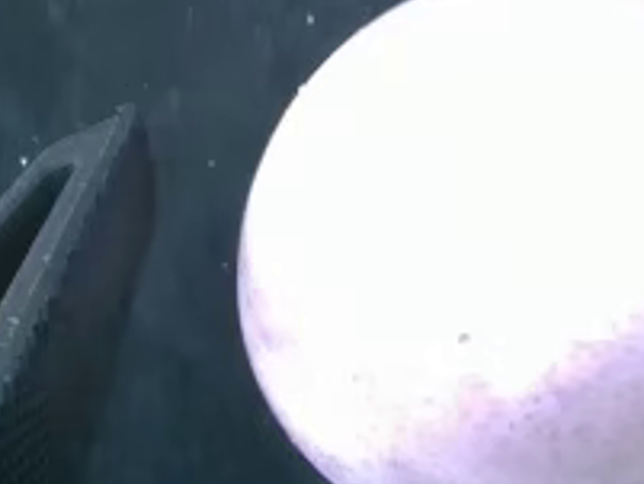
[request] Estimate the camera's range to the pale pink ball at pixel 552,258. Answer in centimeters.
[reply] 9.1 centimeters or so.
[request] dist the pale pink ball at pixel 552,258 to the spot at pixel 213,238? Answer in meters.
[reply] Somewhere around 0.068 meters.
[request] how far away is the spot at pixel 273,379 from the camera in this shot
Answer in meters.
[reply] The spot at pixel 273,379 sits about 0.110 meters away.
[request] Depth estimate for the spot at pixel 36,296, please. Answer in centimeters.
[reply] I'd estimate 10.2 centimeters.
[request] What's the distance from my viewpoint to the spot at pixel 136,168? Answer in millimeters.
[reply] The depth is 127 millimeters.
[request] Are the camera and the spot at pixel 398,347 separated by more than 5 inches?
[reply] no
